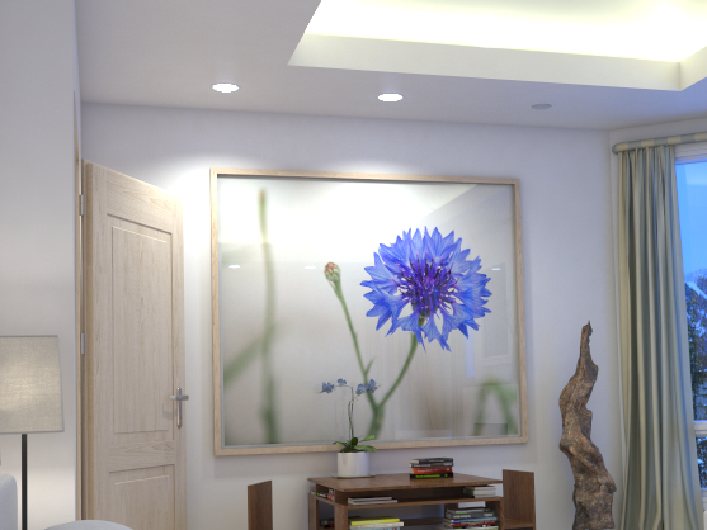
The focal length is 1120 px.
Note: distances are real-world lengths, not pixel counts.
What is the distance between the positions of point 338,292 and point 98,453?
5.42 ft

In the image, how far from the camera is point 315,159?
601cm

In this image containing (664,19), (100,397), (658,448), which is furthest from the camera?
(658,448)

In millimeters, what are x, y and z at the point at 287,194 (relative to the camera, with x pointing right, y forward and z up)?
(-338, 5940, 363)

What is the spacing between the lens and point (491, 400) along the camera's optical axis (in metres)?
6.04

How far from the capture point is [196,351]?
5.75 meters

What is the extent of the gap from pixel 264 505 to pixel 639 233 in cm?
253

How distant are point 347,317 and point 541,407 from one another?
3.92ft

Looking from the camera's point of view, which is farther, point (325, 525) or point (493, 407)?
point (493, 407)

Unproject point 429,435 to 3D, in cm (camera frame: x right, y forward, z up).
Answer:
(40, 594, -91)

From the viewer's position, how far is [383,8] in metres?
5.30

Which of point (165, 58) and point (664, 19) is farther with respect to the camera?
point (664, 19)

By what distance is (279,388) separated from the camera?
5801 millimetres

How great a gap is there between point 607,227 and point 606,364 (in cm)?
78

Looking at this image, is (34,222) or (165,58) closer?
(34,222)

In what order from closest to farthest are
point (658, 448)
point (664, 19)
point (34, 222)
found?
point (34, 222) < point (664, 19) < point (658, 448)

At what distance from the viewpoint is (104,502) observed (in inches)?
188

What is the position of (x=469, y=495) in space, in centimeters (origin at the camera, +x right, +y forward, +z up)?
(53, 511, -106)

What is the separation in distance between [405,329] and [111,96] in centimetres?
188

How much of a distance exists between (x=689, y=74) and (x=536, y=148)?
1.06m

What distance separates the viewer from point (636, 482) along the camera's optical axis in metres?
6.08

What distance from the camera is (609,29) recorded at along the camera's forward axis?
556cm

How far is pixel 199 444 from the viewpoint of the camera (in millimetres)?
5691
